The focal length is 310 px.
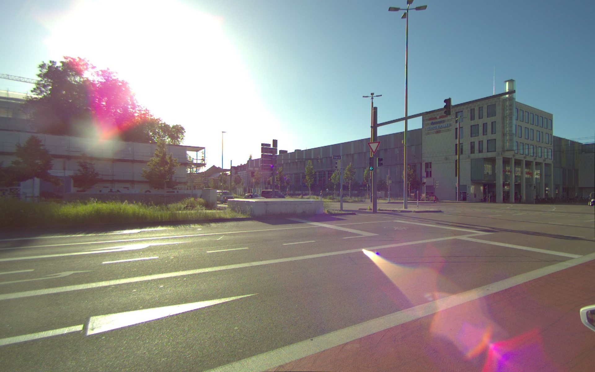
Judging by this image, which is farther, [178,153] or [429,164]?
[429,164]

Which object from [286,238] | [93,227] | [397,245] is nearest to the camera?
[397,245]

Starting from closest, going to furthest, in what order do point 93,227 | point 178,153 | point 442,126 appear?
point 93,227 < point 178,153 < point 442,126

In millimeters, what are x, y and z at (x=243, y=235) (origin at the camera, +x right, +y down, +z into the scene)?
(-1579, 1280, 8570)

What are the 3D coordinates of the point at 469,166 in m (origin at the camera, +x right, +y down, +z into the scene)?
(37.39, -4.61, 67.12)

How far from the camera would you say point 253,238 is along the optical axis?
8184 mm

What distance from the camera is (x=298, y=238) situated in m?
8.25

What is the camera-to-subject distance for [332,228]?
10.3 meters

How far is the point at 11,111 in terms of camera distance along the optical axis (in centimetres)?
6508

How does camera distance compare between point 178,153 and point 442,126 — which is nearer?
point 178,153

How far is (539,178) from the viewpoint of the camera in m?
73.6

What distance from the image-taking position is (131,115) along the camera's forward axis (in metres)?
50.0

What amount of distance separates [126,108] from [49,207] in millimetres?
45701

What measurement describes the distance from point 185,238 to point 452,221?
10.8 m

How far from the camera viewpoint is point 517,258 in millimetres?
6424

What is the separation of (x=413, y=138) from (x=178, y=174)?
58502 millimetres

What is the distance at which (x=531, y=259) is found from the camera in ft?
20.8

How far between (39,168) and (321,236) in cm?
2450

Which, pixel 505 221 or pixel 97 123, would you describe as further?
pixel 97 123

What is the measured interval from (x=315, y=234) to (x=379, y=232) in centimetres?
208

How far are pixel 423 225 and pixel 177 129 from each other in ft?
211

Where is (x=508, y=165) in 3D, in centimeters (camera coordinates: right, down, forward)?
(4480, -479, 6549)

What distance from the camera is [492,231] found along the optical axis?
10.4m
